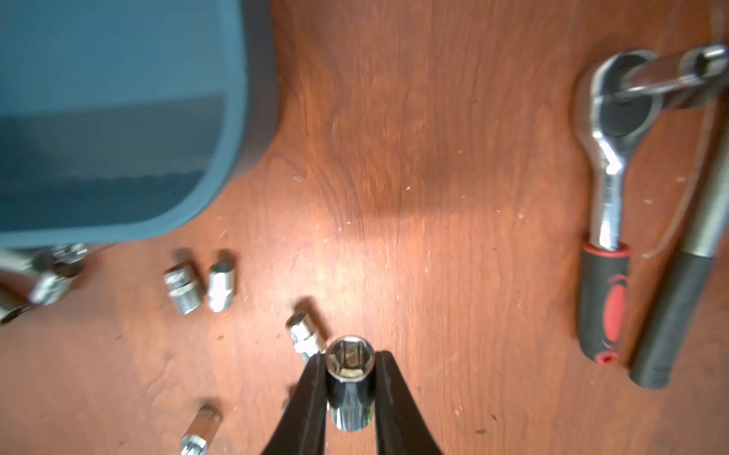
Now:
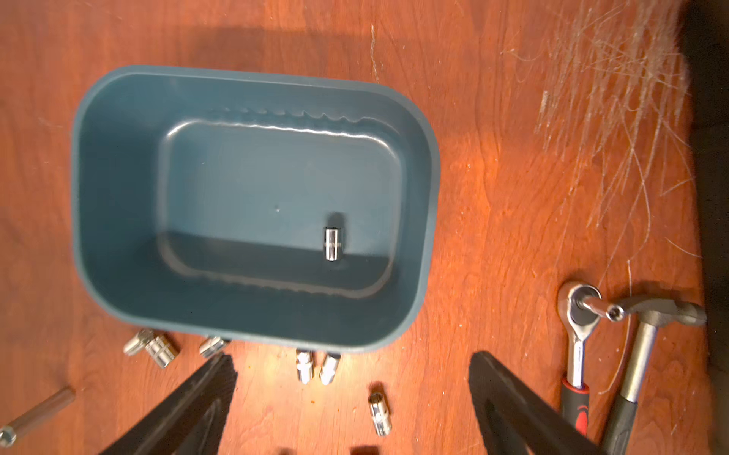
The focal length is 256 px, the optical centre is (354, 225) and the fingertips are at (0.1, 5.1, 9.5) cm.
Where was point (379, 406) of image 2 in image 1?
[300, 329]
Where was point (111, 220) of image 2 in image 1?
out of view
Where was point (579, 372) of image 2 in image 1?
[612, 224]
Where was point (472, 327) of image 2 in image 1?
[428, 188]
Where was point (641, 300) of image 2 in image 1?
out of view
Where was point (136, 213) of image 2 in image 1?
out of view
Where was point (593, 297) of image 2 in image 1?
[645, 64]
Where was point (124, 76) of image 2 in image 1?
out of view
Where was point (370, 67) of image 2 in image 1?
out of view
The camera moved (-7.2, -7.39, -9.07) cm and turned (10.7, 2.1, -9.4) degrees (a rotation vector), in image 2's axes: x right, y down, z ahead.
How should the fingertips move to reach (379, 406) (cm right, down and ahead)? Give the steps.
Match in image 1: (300, 329)
Lens distortion: small
Corrected for the turn = (300, 329) rotated by (-10.7, -2.1, 9.4) degrees = (262, 379)
Parallax in x = 262 - 379 = -117 px
Pixels from centre = 262 - 354 = -92 px
Depth = (focal length * move right - pixels from centre * move ahead) / parallax = (256 * (-7.2) - (-92) * (-9.07)) / (-117) = (-1843.2 - 834.44) / (-117) = -2677.64 / (-117) = 22.9 cm
Right of the camera ~ 2.2 cm
Down from the camera ~ 15.3 cm
From the fingertips = (right, down, depth) - fingertips = (2.2, 15.3, 22.9) - (0.1, 5.1, 9.5) = (2.1, 10.2, 13.4) cm
Would closing now pinch that exact spot? no
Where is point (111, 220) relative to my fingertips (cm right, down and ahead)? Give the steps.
Match in image 1: out of view, so can't triangulate
Depth ~ 19.4 cm
Right of the camera = (x - centre x) * depth / focal length = (111 - 354) * 19.4 / 256 = -18.4 cm
Down from the camera = (y - centre y) * depth / focal length = (220 - 225) * 19.4 / 256 = -0.4 cm
From the fingertips = (right, down, depth) - fingertips = (-18.4, -0.4, 19.4) - (0.1, 5.1, 9.5) = (-18.5, -5.5, 9.9) cm
Would closing now pinch that exact spot? no
